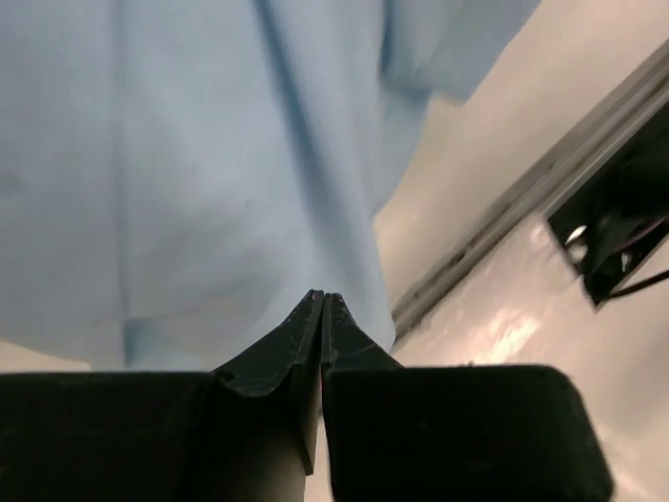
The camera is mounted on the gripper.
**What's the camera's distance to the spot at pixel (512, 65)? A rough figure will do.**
13 in

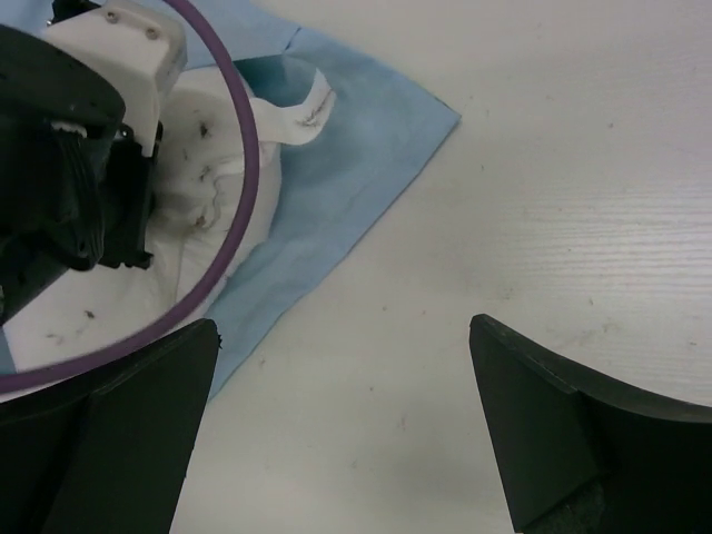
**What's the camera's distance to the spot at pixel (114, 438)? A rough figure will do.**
3 in

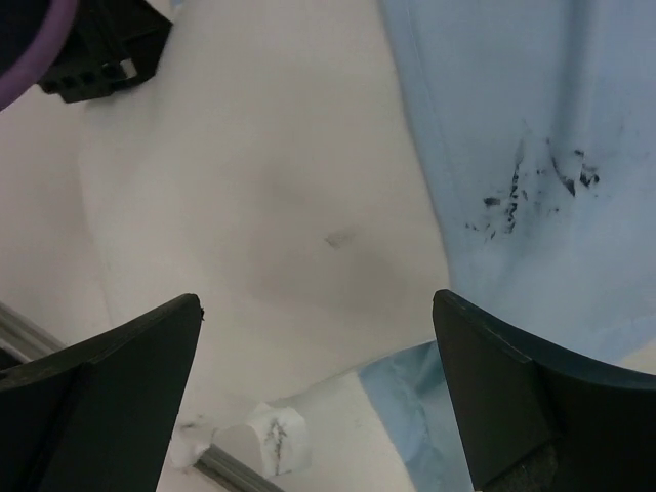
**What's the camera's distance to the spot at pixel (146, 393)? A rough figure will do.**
4 in

